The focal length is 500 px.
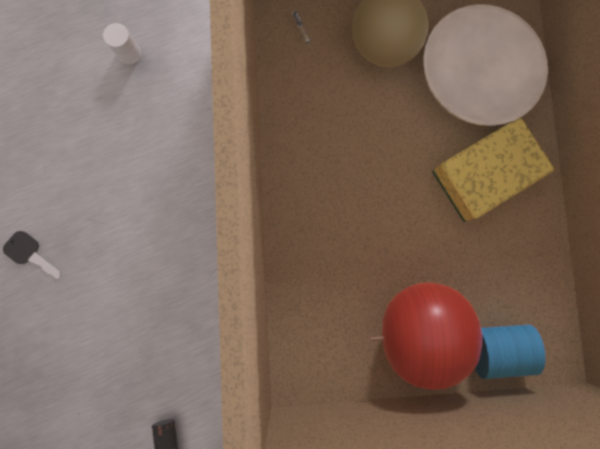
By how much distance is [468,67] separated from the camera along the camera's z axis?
1.507ft

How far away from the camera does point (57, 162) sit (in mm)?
451

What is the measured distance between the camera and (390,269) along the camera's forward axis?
0.443 metres

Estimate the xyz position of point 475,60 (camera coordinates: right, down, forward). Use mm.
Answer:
(167, -156, 460)

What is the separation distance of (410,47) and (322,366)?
284 mm

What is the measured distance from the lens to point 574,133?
16.84 inches

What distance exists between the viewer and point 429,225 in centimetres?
44.7

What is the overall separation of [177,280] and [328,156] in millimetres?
173

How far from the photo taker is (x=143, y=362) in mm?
434

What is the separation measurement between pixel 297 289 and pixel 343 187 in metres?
0.101

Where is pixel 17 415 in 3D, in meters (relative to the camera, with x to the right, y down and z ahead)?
(-0.234, 0.158, 0.429)

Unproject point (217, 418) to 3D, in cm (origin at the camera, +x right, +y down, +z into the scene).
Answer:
(-6.9, 16.5, 43.1)

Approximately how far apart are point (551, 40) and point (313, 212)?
0.280 metres

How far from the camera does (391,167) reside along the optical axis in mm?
452

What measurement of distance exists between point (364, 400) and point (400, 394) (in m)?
0.032

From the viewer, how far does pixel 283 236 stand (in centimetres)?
44.4

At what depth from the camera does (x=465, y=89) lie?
45.7cm
